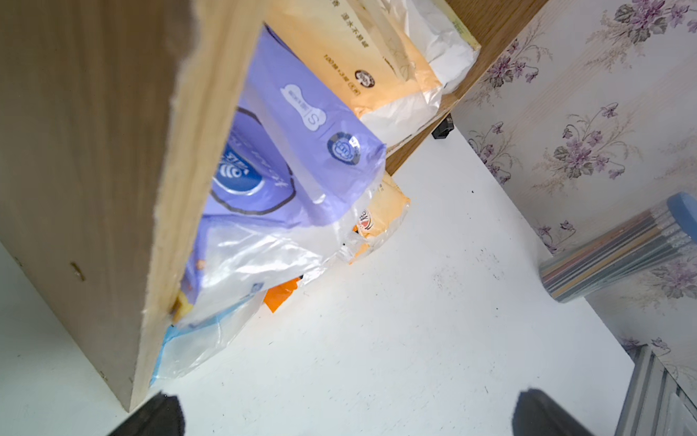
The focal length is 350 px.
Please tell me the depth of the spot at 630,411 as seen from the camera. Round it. 0.52 m
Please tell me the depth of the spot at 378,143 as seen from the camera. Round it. 0.15 m
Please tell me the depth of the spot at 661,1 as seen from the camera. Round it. 0.50 m
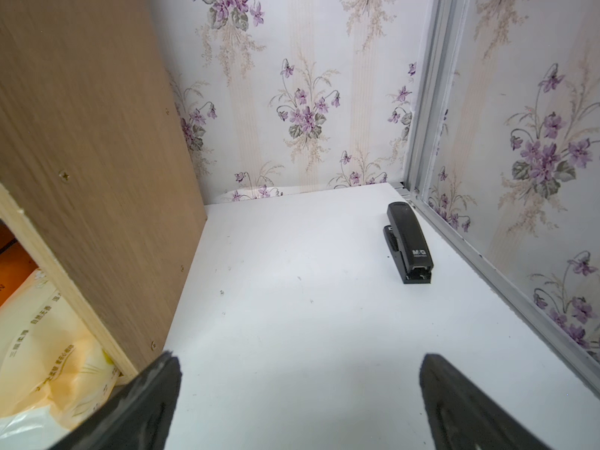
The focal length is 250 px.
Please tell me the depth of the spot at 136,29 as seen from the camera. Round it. 0.26 m
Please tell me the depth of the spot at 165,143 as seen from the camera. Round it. 0.30 m
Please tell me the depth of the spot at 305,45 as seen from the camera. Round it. 0.41 m
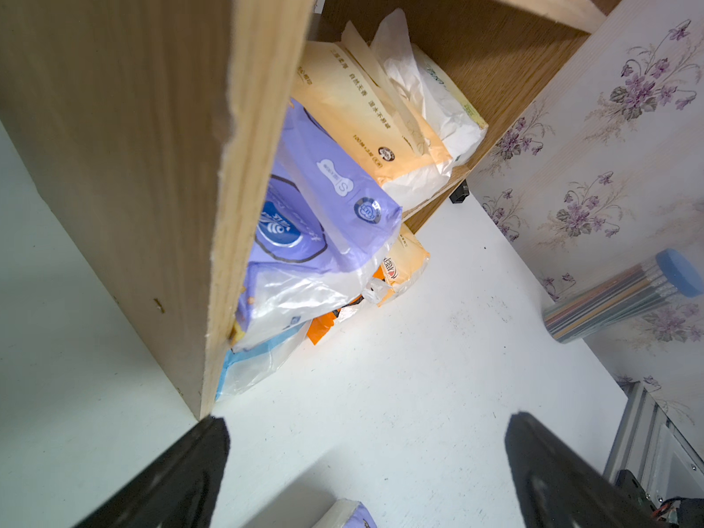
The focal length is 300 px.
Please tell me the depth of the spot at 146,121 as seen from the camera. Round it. 0.06 m
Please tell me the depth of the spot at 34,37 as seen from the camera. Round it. 0.09 m
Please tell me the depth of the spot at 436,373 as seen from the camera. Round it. 0.39 m
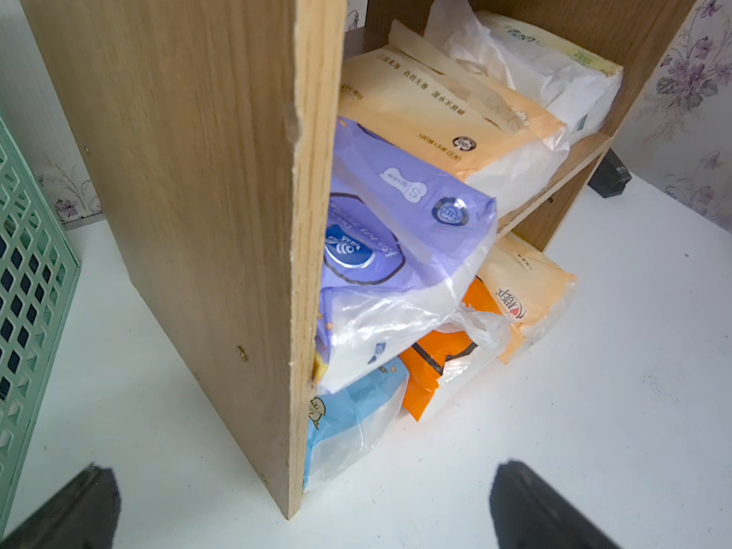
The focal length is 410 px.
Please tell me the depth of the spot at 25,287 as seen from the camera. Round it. 0.30 m
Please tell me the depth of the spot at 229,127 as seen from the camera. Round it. 0.10 m
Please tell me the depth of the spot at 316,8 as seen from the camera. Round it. 0.07 m
